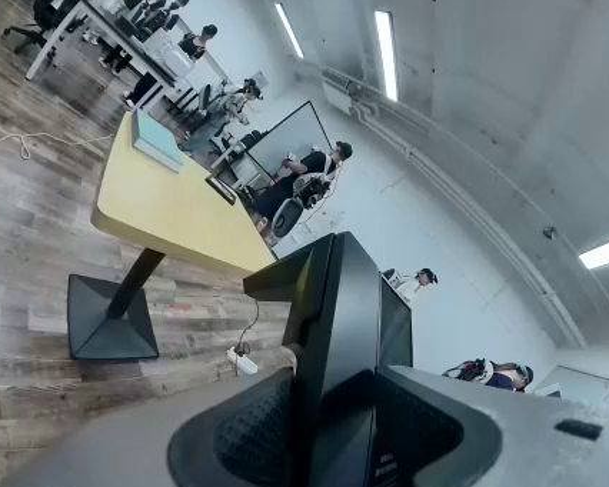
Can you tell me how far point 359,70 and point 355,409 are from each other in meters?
5.063

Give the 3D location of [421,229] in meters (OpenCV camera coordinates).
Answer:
(1.868, -0.259, 3.188)

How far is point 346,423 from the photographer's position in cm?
8.6

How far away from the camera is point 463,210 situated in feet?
8.614

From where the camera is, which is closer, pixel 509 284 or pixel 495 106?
pixel 495 106

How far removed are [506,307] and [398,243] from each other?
2020mm

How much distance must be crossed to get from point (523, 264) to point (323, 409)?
11.224 feet

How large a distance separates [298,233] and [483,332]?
3.366m

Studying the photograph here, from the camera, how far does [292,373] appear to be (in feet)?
0.322

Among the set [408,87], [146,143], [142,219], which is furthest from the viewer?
[408,87]

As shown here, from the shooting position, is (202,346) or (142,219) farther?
(202,346)

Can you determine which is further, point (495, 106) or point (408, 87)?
point (408, 87)

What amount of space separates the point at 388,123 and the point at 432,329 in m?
3.704

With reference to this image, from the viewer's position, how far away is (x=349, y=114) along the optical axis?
13.682 feet

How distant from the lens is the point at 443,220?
310.5cm

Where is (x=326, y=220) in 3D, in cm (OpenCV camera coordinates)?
(37.6, -39.8, 369.5)

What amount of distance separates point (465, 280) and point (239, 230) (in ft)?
10.987

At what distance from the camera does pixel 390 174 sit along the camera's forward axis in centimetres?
365.6

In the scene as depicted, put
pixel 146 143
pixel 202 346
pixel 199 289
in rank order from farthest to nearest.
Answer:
1. pixel 199 289
2. pixel 202 346
3. pixel 146 143

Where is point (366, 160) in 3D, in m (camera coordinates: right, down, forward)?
(1.151, -1.598, 3.900)

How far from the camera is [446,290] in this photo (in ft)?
9.066

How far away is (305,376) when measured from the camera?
9.5cm

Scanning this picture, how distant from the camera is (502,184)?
234.6 cm
